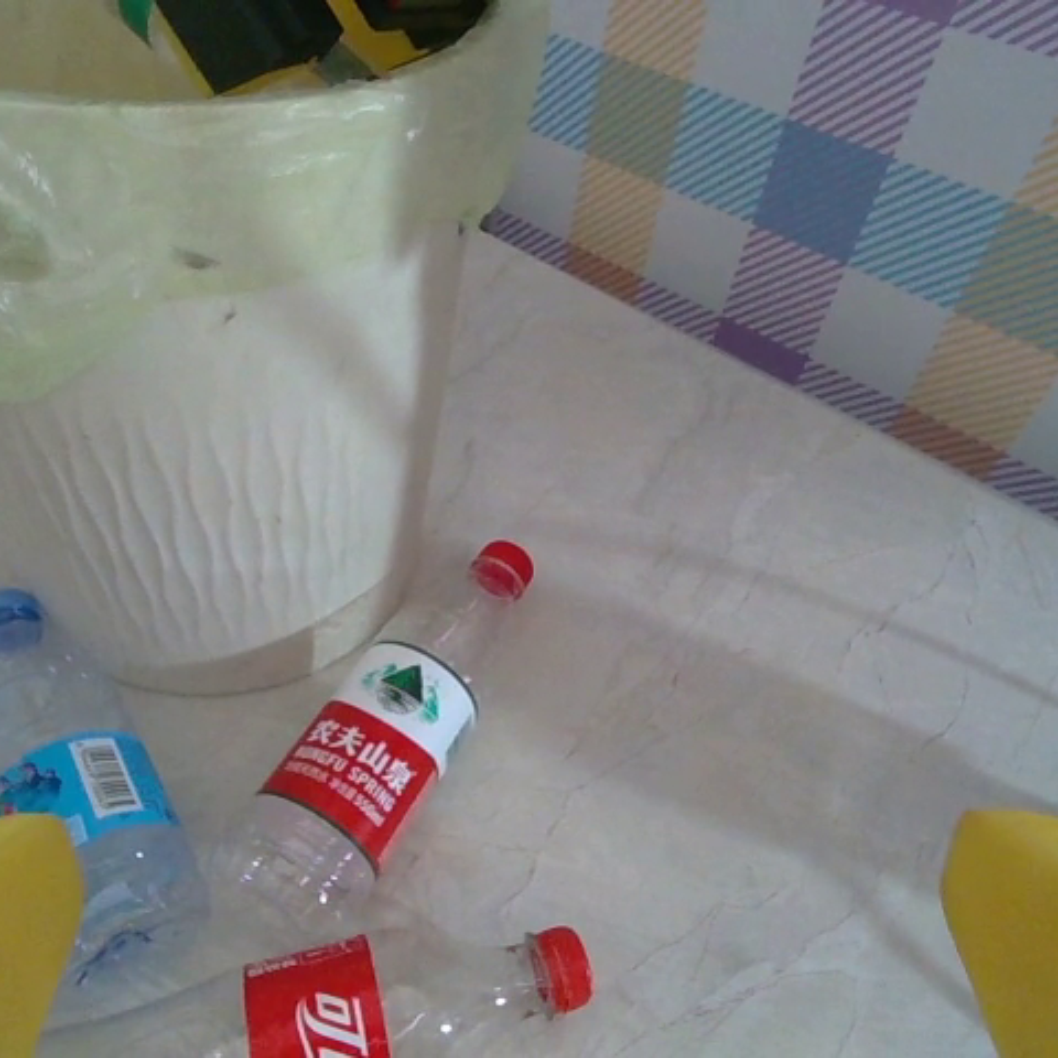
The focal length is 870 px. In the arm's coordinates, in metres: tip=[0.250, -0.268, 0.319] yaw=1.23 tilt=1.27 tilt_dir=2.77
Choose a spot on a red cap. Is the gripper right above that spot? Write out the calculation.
Red cap: at (567, 986)
Where the gripper would land: below the picture
Offset right in the picture ≈ 0.052 m
Offset up in the picture ≈ 0.076 m
Picture right, in the arm's axes = (cos(yaw), sin(yaw)) = (cos(1.23), sin(1.23)) = (0.334, 0.942)
Picture up, in the arm's axes = (-sin(yaw), cos(yaw)) = (-0.942, 0.334)
Move = offset right × picture right + offset up × picture up = 0.052 × (0.334, 0.942) + 0.076 × (-0.942, 0.334) = (-0.054, 0.074) m
New position = tip + move = (0.250, -0.268) + (-0.054, 0.074) = (0.196, -0.194) m
Distance to move = √((-0.054)² + 0.074²) = 0.092 m
Lined up (within 0.02 m)? 0.092 ≥ 0.02, so no
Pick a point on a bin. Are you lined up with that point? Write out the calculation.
Bin: at (170, 309)
Where the gripper would land: below the picture
Offset right in the picture ≈ -0.097 m
Offset up in the picture ≈ 0.195 m
Picture right, in the arm's axes = (cos(yaw), sin(yaw)) = (cos(1.23), sin(1.23)) = (0.334, 0.942)
Picture up, in the arm's axes = (-sin(yaw), cos(yaw)) = (-0.942, 0.334)
Move = offset right × picture right + offset up × picture up = -0.097 × (0.334, 0.942) + 0.195 × (-0.942, 0.334) = (-0.216, -0.026) m
New position = tip + move = (0.250, -0.268) + (-0.216, -0.026) = (0.034, -0.294) m
Distance to move = √((-0.216)² + (-0.026)²) = 0.218 m
Lined up (within 0.02 m)? 0.218 ≥ 0.02, so no
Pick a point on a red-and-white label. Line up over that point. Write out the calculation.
Red-and-white label: at (311, 1003)
Where the gripper would land: below the picture
Offset right in the picture ≈ -0.042 m
Offset up in the picture ≈ 0.061 m
Picture right, in the arm's axes = (cos(yaw), sin(yaw)) = (cos(1.23), sin(1.23)) = (0.334, 0.942)
Picture up, in the arm's axes = (-sin(yaw), cos(yaw)) = (-0.942, 0.334)
Move = offset right × picture right + offset up × picture up = -0.042 × (0.334, 0.942) + 0.061 × (-0.942, 0.334) = (-0.071, -0.019) m
New position = tip + move = (0.250, -0.268) + (-0.071, -0.019) = (0.179, -0.287) m
Distance to move = √((-0.071)² + (-0.019)²) = 0.073 m
Lined up before the move (within 0.02 m)? 0.073 ≥ 0.02, so no
